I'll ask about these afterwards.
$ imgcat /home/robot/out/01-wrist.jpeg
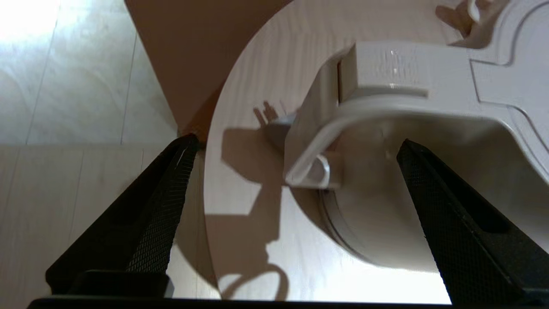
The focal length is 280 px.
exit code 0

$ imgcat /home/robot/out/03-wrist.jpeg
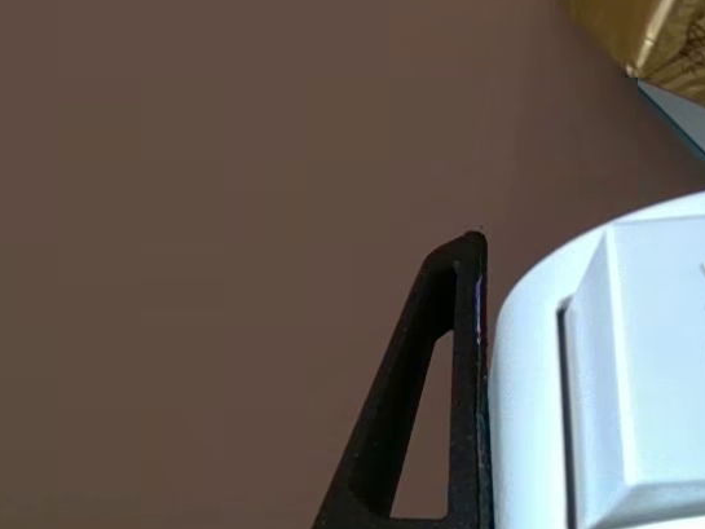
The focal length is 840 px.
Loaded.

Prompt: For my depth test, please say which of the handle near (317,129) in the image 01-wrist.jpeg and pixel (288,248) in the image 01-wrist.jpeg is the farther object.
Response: pixel (288,248) in the image 01-wrist.jpeg

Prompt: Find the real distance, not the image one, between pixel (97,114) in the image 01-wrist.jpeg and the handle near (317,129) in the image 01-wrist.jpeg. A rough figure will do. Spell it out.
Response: one hundred twenty-six centimetres

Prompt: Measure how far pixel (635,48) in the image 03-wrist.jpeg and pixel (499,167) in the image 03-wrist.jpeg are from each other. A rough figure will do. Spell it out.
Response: thirteen centimetres

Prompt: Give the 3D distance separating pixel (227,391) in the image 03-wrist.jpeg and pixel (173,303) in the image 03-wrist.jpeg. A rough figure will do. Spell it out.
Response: six centimetres

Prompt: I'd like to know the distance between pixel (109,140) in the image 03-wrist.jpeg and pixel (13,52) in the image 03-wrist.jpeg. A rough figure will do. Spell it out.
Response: five centimetres

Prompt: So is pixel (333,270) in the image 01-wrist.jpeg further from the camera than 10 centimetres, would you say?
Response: yes

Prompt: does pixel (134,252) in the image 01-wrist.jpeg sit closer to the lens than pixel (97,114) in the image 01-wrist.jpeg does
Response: yes

